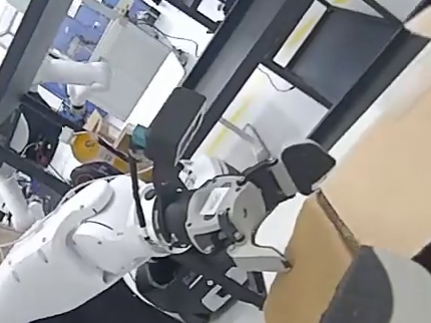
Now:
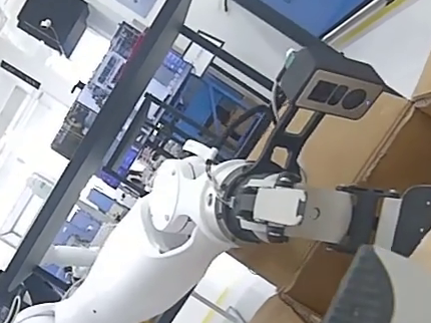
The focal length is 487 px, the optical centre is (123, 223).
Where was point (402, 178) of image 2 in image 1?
out of view
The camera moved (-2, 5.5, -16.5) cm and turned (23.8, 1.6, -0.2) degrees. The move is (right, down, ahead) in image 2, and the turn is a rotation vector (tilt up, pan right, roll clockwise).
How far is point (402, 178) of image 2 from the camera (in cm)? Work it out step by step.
Match in image 1: out of view, so can't triangulate
Depth by eye ≈ 50.6 cm
